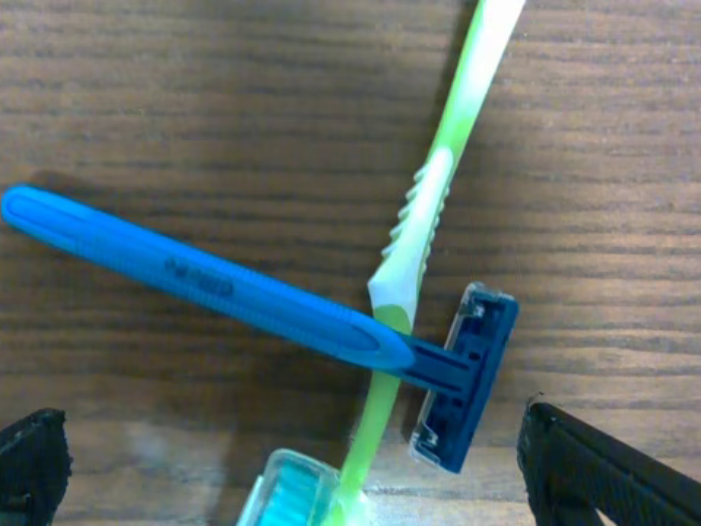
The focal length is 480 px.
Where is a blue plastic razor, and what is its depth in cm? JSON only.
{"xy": [454, 371], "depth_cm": 10.4}
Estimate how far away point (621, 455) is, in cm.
7.0
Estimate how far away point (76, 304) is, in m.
0.109
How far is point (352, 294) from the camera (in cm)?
11.4
